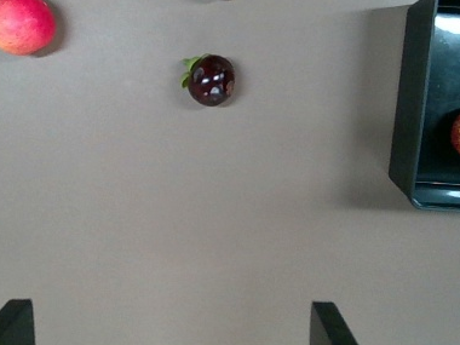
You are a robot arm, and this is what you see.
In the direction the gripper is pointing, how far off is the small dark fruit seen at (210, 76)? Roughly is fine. 39cm
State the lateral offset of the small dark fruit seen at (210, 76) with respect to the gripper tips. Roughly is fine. 2cm right
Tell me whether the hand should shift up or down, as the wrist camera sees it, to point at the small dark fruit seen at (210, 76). up
